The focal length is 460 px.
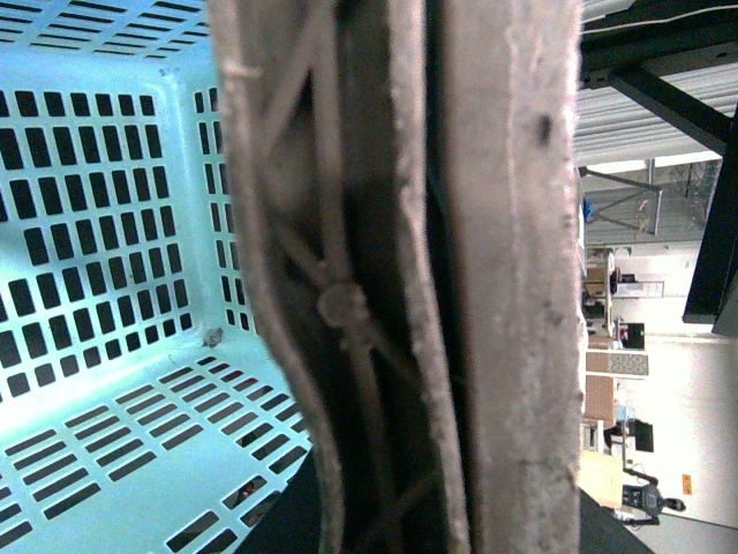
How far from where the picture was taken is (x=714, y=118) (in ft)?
1.906

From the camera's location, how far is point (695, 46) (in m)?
0.628

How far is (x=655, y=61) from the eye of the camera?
65.6 cm

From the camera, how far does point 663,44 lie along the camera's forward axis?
25.28 inches

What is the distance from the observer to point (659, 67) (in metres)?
0.663

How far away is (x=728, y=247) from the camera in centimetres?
51.1

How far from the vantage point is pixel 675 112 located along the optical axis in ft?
1.989

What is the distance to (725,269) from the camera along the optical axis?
505 mm

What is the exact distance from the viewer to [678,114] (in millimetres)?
602

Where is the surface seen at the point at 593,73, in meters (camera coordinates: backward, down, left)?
(-0.700, -0.321, -0.344)

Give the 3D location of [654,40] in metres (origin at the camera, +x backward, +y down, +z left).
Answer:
(-0.646, -0.342, -0.405)
